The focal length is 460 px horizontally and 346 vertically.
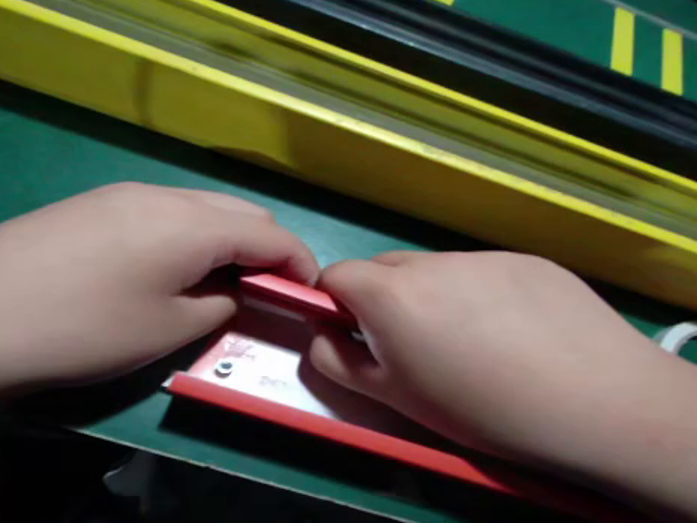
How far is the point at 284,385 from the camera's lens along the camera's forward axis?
0.191 metres

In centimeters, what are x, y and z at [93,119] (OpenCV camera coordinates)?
(-12.9, -9.4, 23.7)

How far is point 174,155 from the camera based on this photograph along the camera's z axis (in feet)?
0.781

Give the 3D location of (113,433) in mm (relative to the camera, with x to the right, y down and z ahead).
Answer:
(-89, 87, 166)

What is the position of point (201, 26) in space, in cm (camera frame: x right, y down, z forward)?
(-7.3, -15.2, 23.8)

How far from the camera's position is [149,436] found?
0.168 m

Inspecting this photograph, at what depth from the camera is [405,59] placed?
27.0cm

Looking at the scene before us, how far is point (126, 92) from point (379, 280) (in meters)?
0.171

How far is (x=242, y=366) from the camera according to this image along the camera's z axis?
19.0 cm

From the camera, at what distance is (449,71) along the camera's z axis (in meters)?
0.272

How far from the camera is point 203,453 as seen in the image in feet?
0.557

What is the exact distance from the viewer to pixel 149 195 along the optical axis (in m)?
0.145

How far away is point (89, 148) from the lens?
0.745 feet
